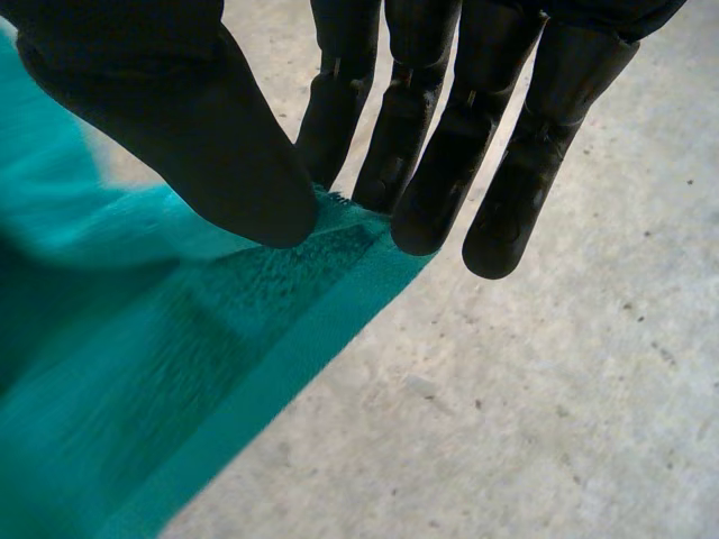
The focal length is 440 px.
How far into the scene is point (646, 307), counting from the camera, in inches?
Maybe 24.6in.
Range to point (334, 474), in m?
About 0.539m.
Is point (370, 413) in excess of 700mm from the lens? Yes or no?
No
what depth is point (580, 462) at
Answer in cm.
Roughly 54.9cm from the viewpoint.
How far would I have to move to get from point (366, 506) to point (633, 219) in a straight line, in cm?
57.0cm
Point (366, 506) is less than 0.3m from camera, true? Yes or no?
No
